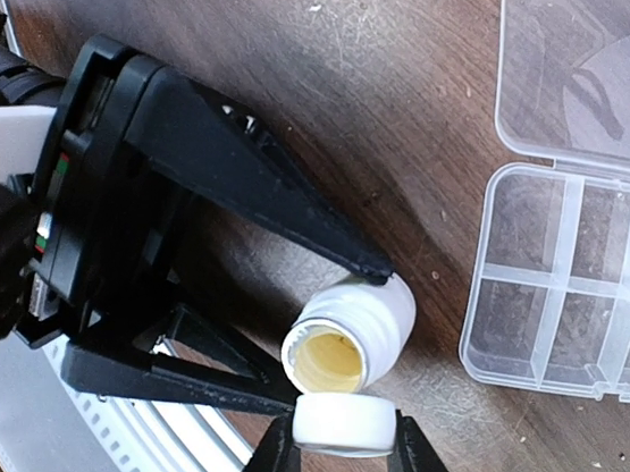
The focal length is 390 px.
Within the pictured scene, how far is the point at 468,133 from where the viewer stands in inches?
4.45

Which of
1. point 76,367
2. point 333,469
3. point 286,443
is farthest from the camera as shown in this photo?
point 333,469

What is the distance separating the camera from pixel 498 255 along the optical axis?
0.112 m

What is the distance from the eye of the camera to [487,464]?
12.0cm

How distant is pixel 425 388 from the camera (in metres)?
0.127

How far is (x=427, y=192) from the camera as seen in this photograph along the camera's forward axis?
0.121 meters

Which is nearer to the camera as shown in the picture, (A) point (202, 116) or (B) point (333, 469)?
(A) point (202, 116)

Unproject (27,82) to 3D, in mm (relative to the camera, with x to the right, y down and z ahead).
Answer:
(-106, -55, 106)

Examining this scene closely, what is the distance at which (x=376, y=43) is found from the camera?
0.397 ft

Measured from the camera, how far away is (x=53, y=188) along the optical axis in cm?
9.1

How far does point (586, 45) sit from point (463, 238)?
79 millimetres

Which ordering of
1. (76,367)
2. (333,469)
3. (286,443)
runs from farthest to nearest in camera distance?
(333,469), (76,367), (286,443)

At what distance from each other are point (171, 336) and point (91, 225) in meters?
0.069

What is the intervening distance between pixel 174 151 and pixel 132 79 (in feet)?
0.074

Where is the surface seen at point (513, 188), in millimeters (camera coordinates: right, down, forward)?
(61, -14, 106)

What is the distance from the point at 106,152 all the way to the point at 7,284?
49 mm

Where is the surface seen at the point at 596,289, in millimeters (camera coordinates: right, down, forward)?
(89, 18, 99)

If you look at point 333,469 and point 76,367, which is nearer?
point 76,367

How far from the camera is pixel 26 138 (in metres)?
0.093

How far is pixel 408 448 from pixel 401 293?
0.047 m

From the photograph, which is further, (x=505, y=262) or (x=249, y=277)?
(x=249, y=277)

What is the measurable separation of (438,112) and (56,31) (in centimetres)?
26.0

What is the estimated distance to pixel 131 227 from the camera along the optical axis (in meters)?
0.116
